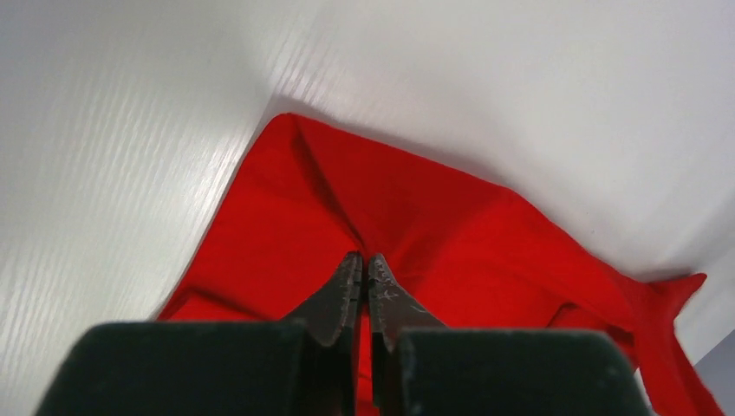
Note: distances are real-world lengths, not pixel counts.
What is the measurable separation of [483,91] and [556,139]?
0.080 meters

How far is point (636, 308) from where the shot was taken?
39.1cm

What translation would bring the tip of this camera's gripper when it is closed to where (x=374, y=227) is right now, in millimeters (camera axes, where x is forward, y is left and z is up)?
(95, -6, 9)

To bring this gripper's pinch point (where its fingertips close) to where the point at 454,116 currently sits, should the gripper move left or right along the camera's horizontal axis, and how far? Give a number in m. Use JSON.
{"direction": "right", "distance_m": 0.055}

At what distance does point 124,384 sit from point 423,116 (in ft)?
0.689

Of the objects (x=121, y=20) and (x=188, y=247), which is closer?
(x=121, y=20)

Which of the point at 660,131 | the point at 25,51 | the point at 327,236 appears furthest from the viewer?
the point at 660,131

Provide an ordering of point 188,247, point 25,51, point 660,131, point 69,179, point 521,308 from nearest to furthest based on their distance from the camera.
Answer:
point 25,51 → point 69,179 → point 188,247 → point 660,131 → point 521,308

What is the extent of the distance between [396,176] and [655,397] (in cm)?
40.1

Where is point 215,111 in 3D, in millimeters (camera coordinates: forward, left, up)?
(180, 75, 49)

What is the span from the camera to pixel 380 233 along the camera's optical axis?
0.815 ft

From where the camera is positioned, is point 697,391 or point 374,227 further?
point 697,391

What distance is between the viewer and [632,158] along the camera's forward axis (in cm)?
30.9

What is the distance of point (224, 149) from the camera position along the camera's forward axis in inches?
7.49

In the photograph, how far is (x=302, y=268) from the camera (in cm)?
24.7

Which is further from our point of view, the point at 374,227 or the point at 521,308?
the point at 521,308

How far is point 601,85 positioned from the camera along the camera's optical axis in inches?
10.12

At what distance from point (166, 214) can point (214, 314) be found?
0.249ft

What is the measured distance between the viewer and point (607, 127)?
281mm

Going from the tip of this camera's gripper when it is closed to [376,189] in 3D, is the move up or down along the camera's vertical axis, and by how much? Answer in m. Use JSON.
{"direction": "up", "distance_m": 0.033}

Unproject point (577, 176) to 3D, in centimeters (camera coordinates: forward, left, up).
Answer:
(29.7, -16.7, 2.9)

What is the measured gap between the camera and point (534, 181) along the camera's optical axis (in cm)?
28.2

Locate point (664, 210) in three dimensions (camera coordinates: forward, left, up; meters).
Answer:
(0.368, -0.295, 0.002)

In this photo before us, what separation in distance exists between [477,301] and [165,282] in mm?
248

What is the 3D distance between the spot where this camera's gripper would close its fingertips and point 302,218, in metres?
0.089

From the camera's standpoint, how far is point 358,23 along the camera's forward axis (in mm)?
183

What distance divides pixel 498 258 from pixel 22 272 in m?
0.308
